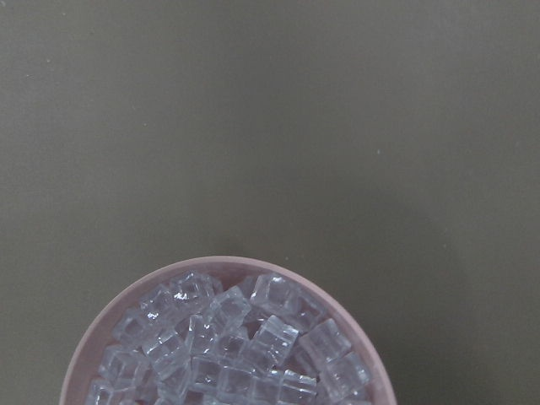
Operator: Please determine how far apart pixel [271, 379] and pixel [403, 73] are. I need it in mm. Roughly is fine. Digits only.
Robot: 269
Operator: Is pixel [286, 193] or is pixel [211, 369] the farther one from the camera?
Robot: pixel [286, 193]
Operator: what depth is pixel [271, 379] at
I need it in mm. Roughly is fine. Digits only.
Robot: 278
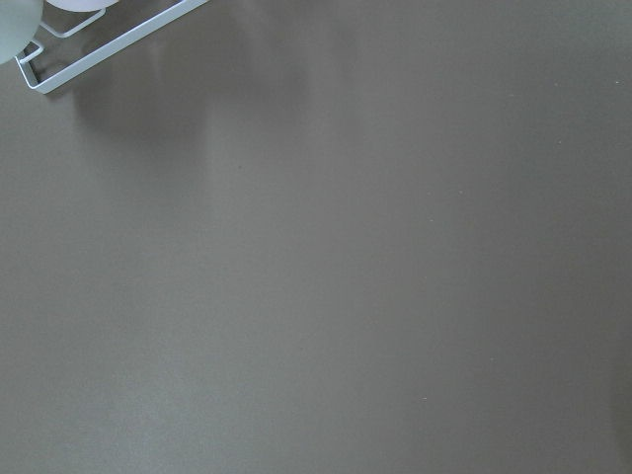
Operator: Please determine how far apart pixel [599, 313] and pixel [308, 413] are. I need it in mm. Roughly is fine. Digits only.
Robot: 233
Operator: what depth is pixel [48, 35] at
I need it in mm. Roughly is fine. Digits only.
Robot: 380
